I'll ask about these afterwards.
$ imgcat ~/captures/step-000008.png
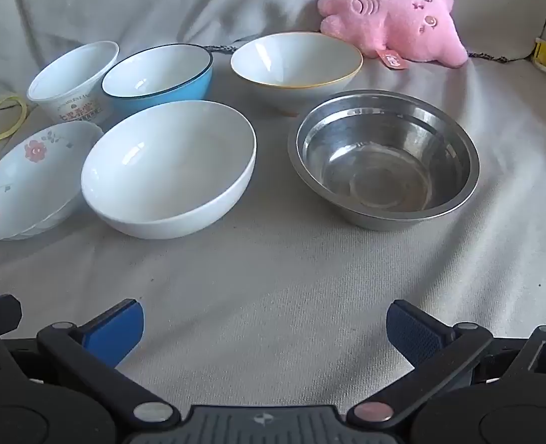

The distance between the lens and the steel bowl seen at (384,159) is 0.371 m.
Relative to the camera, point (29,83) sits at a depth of 0.638 m.
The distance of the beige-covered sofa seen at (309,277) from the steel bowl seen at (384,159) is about 0.155 m.
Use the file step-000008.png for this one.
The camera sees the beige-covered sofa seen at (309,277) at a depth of 0.301 m.
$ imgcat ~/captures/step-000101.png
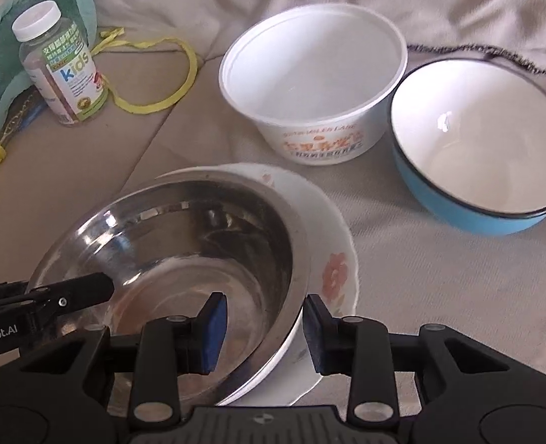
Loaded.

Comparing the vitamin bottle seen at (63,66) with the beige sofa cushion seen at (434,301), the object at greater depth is the vitamin bottle.
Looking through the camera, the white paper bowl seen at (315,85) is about 0.350 m away.
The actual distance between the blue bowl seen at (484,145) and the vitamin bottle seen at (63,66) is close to 0.438 m.
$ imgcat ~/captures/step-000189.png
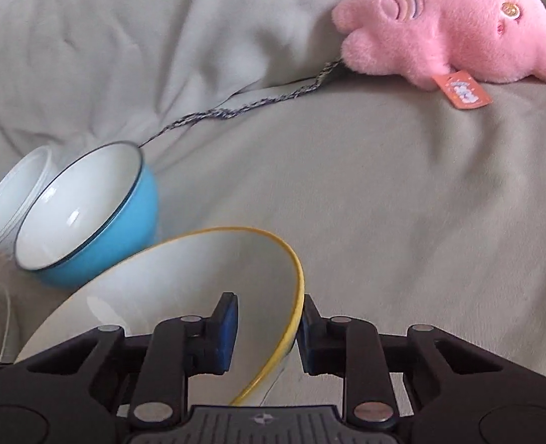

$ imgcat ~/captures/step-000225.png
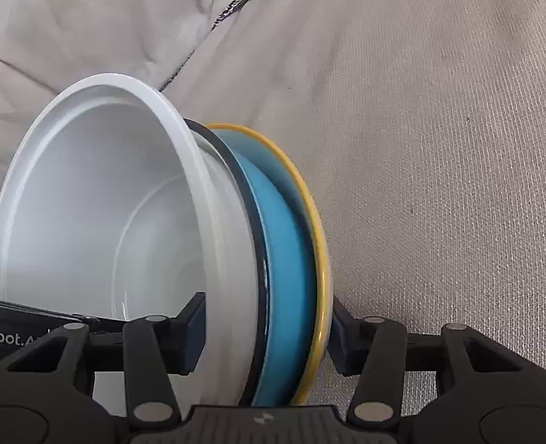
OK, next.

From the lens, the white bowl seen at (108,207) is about 0.152 m away.
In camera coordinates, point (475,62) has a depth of 0.146 m.
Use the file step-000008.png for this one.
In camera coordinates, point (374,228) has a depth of 0.314 m.
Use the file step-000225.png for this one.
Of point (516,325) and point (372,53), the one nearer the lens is point (516,325).
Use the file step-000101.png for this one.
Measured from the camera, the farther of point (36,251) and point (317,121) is point (36,251).
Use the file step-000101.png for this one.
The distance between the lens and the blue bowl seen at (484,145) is 0.269 m.
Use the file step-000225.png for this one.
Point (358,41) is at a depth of 0.209 m.
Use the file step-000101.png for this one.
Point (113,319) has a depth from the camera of 0.198 m.
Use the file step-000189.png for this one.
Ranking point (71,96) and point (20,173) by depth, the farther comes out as point (71,96).
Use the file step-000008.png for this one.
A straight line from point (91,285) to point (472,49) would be 0.692 m long.
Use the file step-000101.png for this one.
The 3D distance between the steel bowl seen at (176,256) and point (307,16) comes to 0.240 m.
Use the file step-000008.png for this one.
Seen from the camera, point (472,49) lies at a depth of 0.559 m.
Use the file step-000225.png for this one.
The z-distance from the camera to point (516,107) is 0.127 m.
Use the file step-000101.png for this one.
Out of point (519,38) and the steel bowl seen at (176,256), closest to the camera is the steel bowl seen at (176,256).
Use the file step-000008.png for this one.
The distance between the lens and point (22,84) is 0.631 m.
